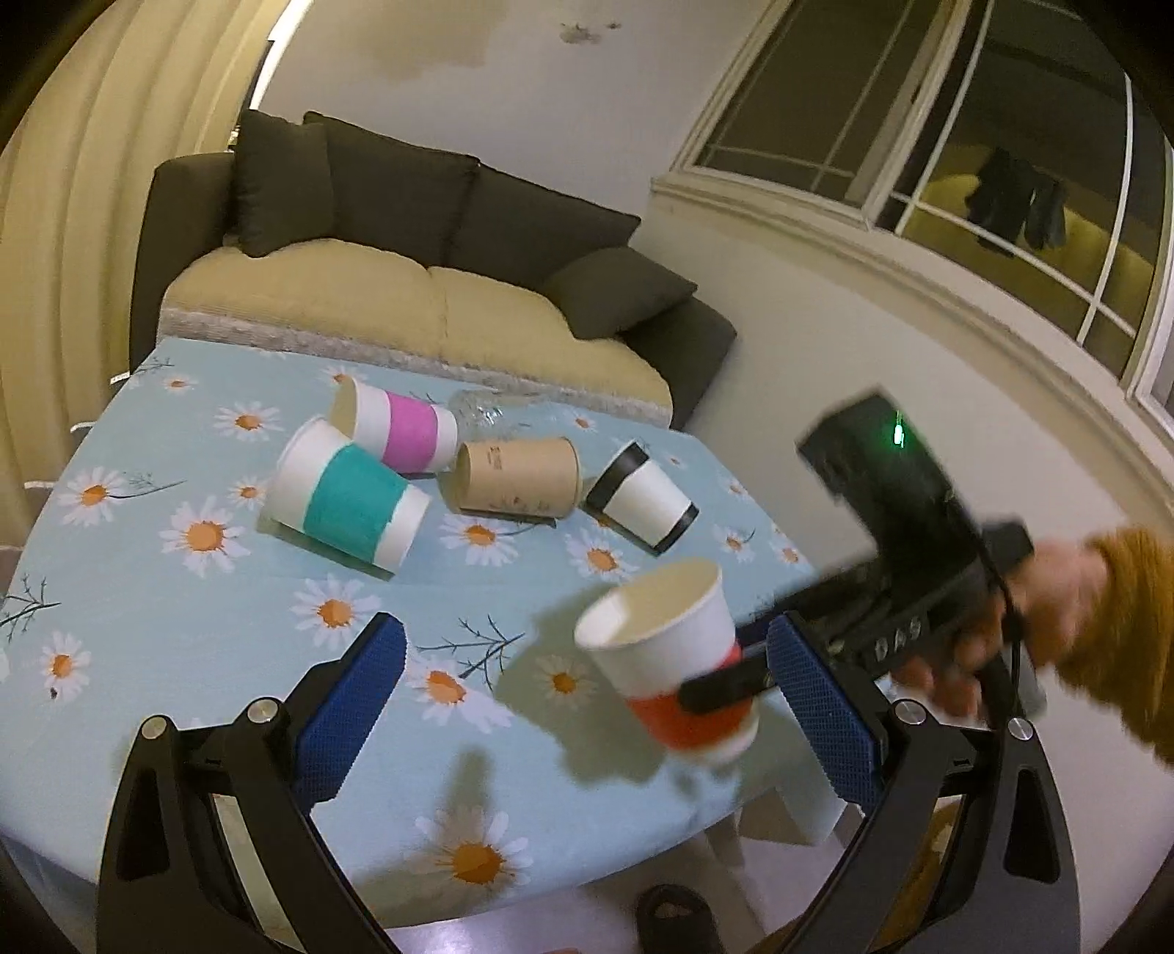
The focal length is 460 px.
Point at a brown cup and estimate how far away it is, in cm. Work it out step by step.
Position in the image: (527, 478)
Opposite edges: (515, 440), (519, 514)
Apparent size = sqrt((519 - 515)^2 + (514 - 440)^2) = 74 px
Physical size ≈ 5.7 cm
Distance = focal length * physical size / apparent size = 460 * 5.7 / 74 = 35.4 cm
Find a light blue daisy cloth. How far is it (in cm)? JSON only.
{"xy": [503, 776], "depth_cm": 19.5}
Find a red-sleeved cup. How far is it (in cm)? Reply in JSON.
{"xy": [662, 630], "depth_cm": 16.8}
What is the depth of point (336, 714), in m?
0.074
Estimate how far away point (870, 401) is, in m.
0.153
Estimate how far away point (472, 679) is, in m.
0.235
